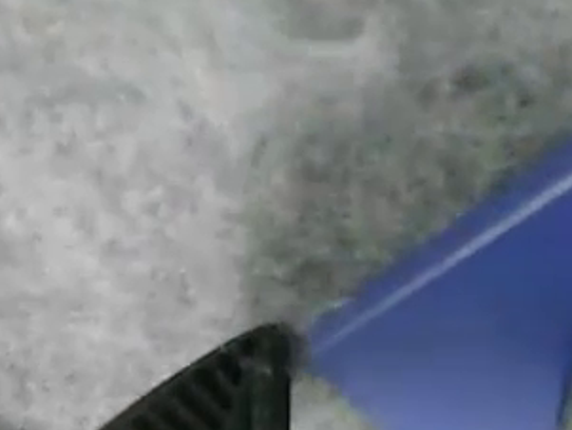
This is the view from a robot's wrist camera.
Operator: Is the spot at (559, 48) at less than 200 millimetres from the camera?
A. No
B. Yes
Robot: B. Yes
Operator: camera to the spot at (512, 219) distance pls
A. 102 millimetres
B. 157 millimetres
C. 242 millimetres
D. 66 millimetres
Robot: A. 102 millimetres
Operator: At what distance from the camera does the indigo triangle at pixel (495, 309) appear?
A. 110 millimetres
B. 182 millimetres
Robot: A. 110 millimetres
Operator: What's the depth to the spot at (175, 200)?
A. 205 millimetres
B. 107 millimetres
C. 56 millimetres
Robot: B. 107 millimetres
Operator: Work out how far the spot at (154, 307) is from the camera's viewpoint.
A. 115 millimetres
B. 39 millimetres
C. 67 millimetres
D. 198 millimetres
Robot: A. 115 millimetres
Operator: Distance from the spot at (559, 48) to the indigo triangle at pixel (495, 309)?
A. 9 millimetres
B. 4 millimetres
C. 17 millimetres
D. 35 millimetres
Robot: D. 35 millimetres
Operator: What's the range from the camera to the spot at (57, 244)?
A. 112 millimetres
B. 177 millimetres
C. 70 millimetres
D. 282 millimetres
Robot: A. 112 millimetres
